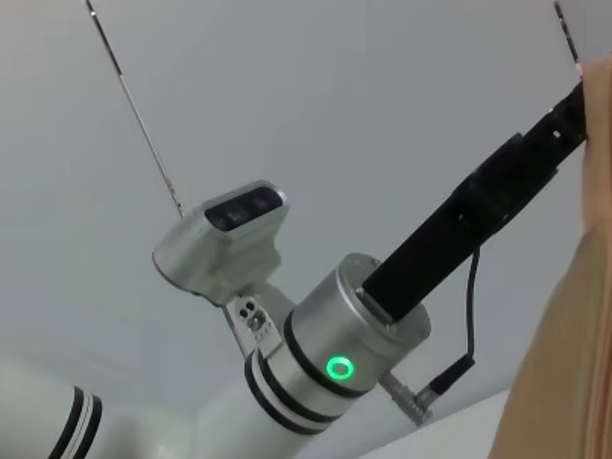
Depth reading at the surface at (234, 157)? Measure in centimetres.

85.6

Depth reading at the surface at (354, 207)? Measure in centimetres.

87.8

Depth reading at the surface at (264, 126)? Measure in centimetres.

85.9

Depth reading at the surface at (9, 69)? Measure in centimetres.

81.7

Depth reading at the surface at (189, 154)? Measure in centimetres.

84.9

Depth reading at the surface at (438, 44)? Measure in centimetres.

88.1

